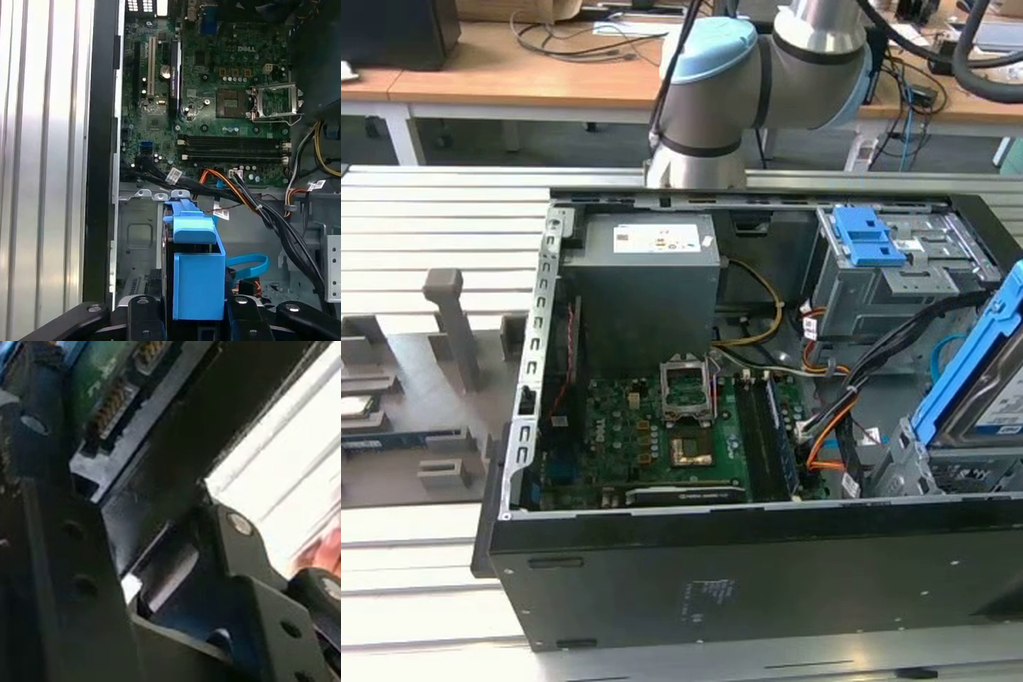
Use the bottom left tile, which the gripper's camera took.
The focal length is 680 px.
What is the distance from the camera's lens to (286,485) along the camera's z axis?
496 millimetres

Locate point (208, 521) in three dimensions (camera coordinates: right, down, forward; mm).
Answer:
(6, 2, 127)

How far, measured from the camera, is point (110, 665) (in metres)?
0.073

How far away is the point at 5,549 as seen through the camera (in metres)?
0.090

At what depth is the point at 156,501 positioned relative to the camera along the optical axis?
0.435ft

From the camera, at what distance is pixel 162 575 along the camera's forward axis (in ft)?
0.421

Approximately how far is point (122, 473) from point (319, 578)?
40 millimetres

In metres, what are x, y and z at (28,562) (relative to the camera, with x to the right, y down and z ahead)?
(-0.017, 0.006, 0.081)

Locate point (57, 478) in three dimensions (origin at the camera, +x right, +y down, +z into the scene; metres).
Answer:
(-0.018, -0.005, 0.108)

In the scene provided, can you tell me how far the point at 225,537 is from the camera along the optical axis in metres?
0.123

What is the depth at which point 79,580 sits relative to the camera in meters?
0.083

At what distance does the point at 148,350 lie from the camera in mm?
121

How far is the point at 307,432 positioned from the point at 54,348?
0.340 metres

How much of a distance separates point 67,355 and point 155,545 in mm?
47

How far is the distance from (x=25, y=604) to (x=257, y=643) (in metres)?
0.032

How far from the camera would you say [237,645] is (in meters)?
0.100

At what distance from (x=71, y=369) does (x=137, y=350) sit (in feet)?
0.097
